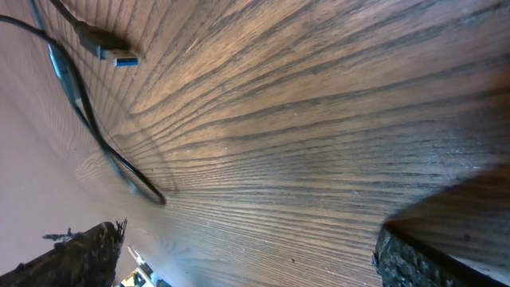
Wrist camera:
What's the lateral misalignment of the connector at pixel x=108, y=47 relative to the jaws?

Seen from the wrist camera, the connector at pixel x=108, y=47 is offset from the fingertips by 7.9 cm left.

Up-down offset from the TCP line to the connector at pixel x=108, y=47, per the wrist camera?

The end-effector-frame vertical offset from the gripper line to the connector at pixel x=108, y=47 comes out to 6.0 cm up.

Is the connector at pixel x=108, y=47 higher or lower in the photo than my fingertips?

In the photo, the connector at pixel x=108, y=47 appears higher than the fingertips.

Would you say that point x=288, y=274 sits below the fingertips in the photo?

Yes.

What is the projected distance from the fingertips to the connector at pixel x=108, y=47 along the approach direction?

Along the tool axis, the connector at pixel x=108, y=47 sits beyond the tool tip by 7.7 cm.

